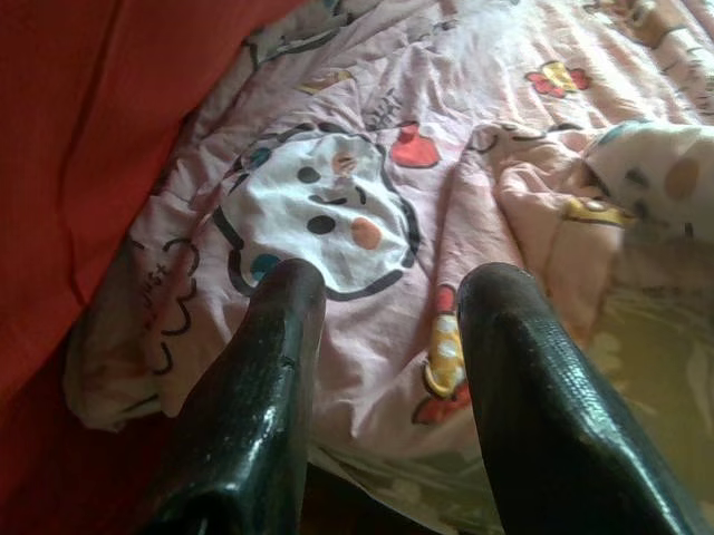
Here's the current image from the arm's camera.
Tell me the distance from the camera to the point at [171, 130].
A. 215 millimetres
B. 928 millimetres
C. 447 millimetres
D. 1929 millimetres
C
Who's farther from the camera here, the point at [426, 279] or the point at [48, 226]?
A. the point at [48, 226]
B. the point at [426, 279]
B
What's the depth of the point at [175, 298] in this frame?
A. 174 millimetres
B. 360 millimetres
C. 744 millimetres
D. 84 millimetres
B
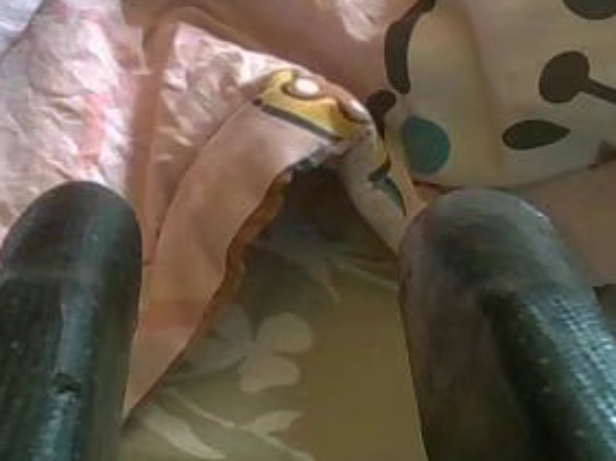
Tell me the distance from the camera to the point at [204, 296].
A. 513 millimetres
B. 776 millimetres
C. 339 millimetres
C
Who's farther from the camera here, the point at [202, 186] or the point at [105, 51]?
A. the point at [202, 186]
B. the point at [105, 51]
B
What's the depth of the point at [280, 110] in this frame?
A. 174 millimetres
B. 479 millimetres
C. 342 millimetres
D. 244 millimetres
C
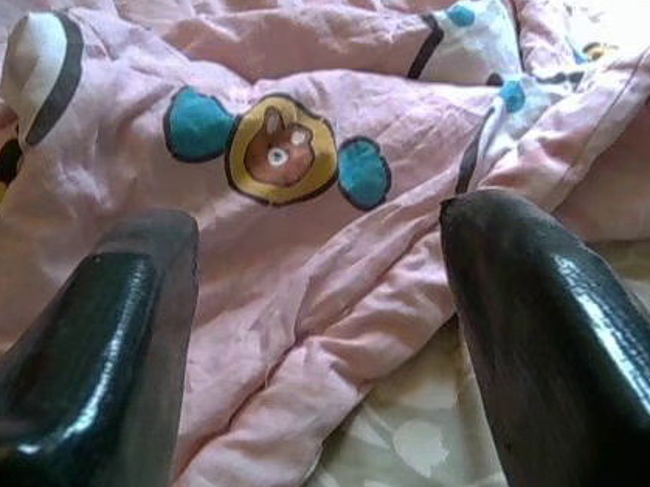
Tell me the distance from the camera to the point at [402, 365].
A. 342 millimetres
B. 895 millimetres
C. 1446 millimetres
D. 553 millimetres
A
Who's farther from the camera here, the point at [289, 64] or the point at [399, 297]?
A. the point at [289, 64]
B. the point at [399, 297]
A
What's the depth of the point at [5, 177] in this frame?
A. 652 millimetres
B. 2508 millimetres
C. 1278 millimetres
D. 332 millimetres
D
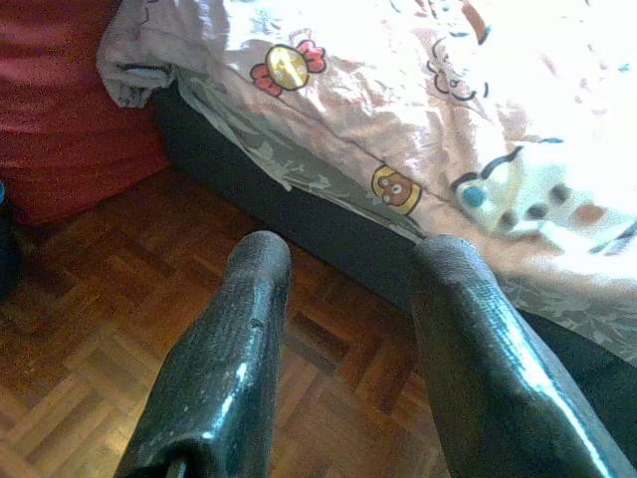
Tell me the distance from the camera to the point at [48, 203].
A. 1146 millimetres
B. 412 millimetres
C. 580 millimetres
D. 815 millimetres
D
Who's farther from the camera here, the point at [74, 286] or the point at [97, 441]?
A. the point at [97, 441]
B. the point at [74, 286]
B
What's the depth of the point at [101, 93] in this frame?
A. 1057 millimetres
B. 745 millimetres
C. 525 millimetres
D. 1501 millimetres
B
